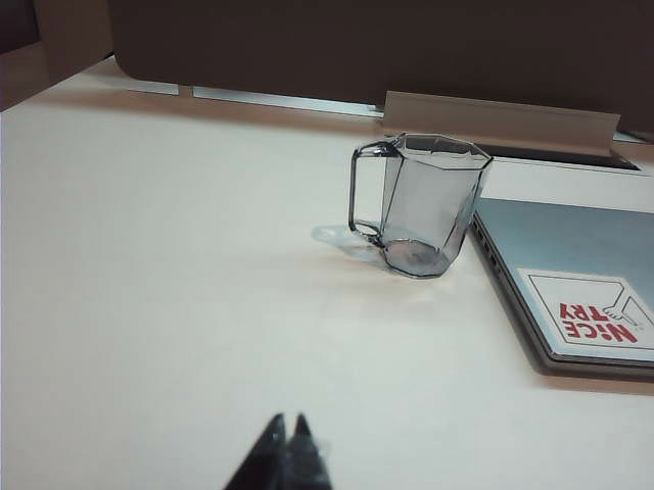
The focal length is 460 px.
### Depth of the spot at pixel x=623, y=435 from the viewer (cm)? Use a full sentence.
Measured from the camera, the spot at pixel x=623, y=435 is 27.5cm away.

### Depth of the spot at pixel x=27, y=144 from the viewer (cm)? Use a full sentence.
Measured from the camera, the spot at pixel x=27, y=144 is 54.8cm away.

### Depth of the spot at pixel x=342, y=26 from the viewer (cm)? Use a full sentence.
Measured from the camera, the spot at pixel x=342, y=26 is 68.6cm away.

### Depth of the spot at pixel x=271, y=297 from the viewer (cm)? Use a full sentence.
Measured from the camera, the spot at pixel x=271, y=297 is 35.2cm away.

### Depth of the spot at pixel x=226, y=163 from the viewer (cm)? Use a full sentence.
Measured from the camera, the spot at pixel x=226, y=163 is 55.6cm away.

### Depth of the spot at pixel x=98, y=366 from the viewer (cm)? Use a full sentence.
Measured from the camera, the spot at pixel x=98, y=366 is 28.3cm away.

